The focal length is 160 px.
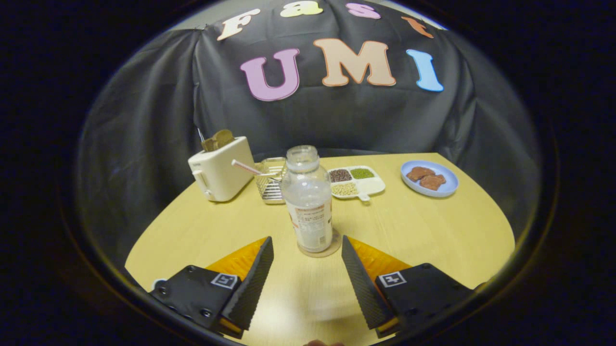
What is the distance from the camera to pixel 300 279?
0.677 ft

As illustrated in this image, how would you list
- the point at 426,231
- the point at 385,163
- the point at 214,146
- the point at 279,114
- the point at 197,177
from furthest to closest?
the point at 279,114
the point at 385,163
the point at 214,146
the point at 197,177
the point at 426,231

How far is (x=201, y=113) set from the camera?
688 millimetres

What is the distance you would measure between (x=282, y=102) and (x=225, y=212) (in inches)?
23.08

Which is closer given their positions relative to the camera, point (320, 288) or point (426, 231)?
point (320, 288)

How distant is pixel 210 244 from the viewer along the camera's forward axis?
288 mm

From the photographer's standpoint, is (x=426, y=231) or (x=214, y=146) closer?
(x=426, y=231)

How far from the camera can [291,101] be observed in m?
0.638

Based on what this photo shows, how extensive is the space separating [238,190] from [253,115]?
471 millimetres

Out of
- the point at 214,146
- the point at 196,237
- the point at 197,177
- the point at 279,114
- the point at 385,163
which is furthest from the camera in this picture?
the point at 279,114

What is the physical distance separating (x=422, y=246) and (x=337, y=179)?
0.316m

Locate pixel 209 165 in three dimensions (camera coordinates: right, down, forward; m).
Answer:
(-0.277, -0.044, 0.361)

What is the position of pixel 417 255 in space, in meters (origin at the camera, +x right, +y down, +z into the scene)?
(0.191, 0.158, 0.202)

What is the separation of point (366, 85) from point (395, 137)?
1.013 ft

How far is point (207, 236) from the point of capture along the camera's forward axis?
0.311 m

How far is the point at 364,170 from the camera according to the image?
1.605ft

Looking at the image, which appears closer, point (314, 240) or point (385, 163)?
point (314, 240)

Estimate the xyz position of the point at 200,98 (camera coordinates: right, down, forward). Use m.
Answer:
(-0.657, -0.549, 0.633)

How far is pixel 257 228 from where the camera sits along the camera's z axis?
0.330 meters

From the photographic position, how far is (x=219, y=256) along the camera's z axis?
0.255m

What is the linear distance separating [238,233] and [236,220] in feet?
0.179

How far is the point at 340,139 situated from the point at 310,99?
25.2 cm

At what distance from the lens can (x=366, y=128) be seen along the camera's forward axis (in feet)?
2.157
